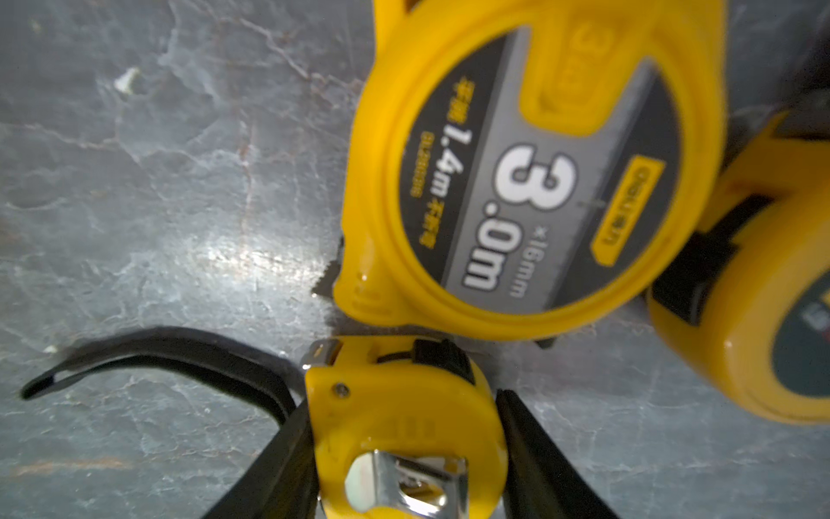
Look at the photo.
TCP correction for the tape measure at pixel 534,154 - right by 1 in / up by 3 in
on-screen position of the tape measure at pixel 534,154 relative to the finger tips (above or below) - above
